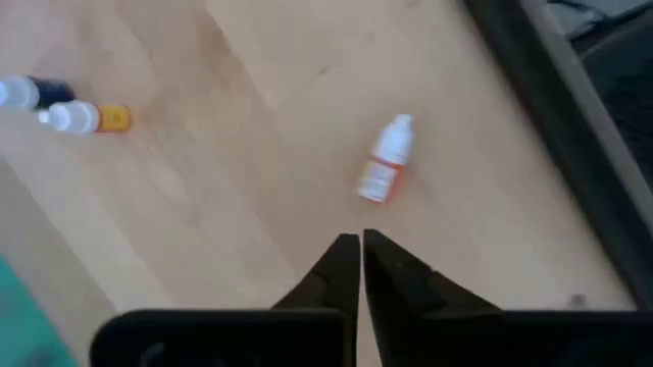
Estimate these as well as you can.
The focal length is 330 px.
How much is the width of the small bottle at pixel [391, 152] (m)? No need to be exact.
Best guess: 0.02 m.

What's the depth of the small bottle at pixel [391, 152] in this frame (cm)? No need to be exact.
Maybe 17 cm.

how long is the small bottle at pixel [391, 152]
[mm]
Around 49 mm long.

